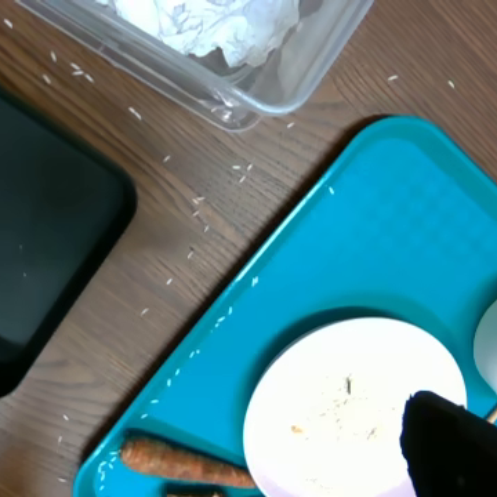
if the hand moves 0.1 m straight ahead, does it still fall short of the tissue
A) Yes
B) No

A) Yes

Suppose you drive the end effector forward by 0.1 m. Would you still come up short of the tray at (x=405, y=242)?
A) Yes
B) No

A) Yes

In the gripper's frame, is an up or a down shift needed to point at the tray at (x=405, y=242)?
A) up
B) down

B) down

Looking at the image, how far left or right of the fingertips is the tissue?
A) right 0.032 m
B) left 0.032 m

A) right 0.032 m

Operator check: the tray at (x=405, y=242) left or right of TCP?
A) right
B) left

A) right

